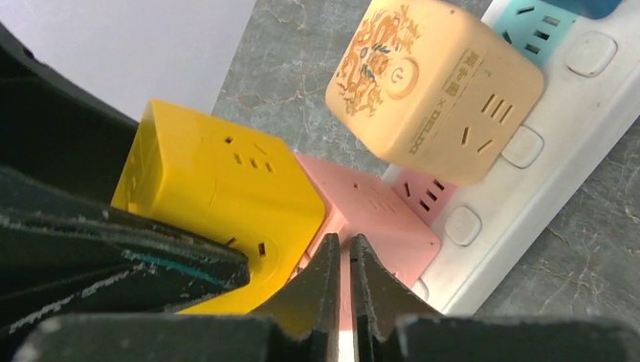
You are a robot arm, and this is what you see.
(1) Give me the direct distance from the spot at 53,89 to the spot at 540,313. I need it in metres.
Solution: My estimate is 0.213 m.
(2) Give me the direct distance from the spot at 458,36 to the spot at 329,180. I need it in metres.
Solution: My estimate is 0.076 m.
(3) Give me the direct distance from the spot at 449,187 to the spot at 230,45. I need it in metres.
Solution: My estimate is 0.449 m.
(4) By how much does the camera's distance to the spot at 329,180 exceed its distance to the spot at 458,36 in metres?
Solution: Around 0.046 m deeper.
